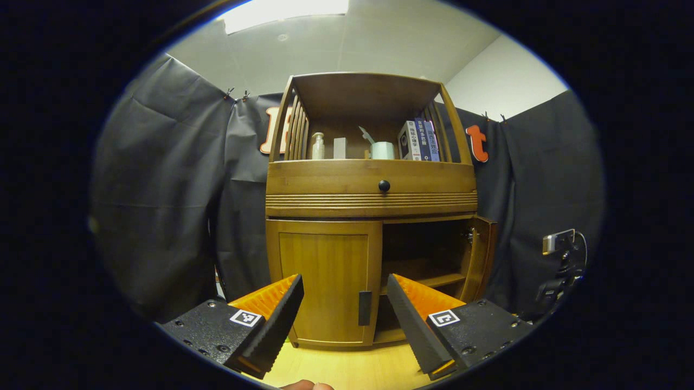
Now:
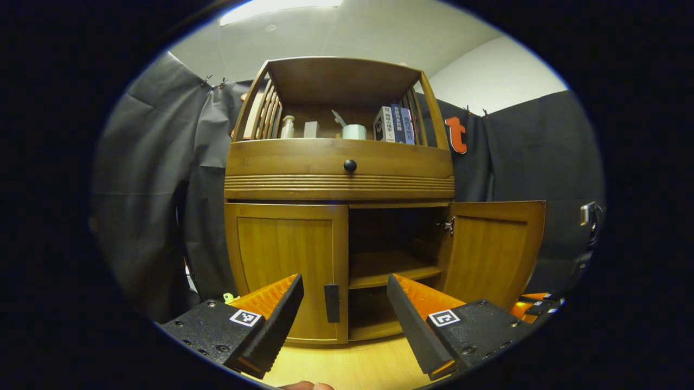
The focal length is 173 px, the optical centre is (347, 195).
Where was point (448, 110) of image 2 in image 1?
[467, 119]
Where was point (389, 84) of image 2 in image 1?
[410, 98]
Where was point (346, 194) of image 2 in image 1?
[380, 211]
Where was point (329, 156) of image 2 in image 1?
[364, 177]
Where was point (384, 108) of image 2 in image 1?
[408, 123]
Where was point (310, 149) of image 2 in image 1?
[346, 170]
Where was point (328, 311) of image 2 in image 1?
[359, 315]
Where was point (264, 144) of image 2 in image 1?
[302, 165]
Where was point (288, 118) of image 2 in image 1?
[318, 135]
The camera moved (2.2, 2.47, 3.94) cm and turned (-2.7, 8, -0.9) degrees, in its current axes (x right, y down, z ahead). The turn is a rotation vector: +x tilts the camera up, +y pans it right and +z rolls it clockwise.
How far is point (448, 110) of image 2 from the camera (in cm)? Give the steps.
Same point in image 1: (467, 119)
Lens distortion: too large to triangulate
Depth ~ 84.2 cm
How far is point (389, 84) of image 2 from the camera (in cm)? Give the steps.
Same point in image 1: (410, 98)
Lens distortion: too large to triangulate
Depth ~ 57.0 cm
